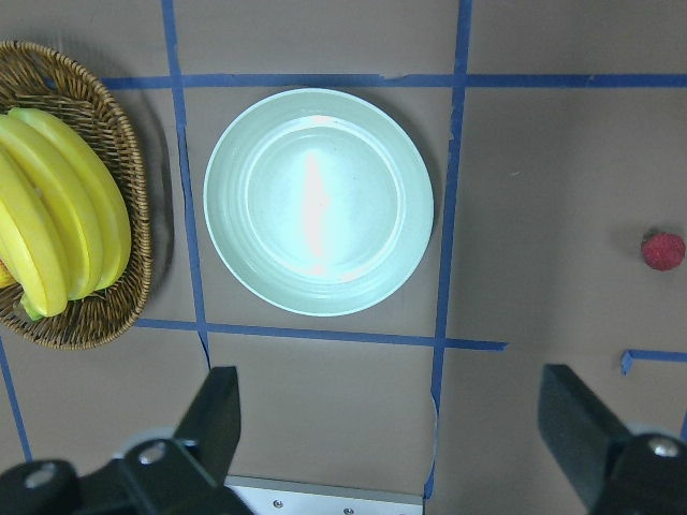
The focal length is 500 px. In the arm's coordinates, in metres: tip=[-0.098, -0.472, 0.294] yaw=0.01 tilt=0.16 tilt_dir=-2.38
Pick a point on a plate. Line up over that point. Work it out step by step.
Plate: pixel (318, 201)
Spot straight below the gripper: (410, 200)
Error right in the image: about -0.081 m
Error up in the image: about -0.002 m
Image right, in the arm's axes = (cos(yaw), sin(yaw)) = (cos(0.01), sin(0.01)) = (1.000, 0.010)
Image up, in the arm's axes = (-sin(yaw), cos(yaw)) = (-0.010, 1.000)
Move = error right * image right + error up * image up = -0.081 * (1.000, 0.010) + (-0.002) * (-0.010, 1.000) = (-0.081, -0.003) m
Goal = tip + move = (-0.098, -0.472) + (-0.081, -0.003) = (-0.179, -0.475) m
Length of the move = sqrt((-0.081)^2 + (-0.003)^2) = 0.081 m
Lined up before moving (within 0.02 m)? 0.081 >= 0.02, so no
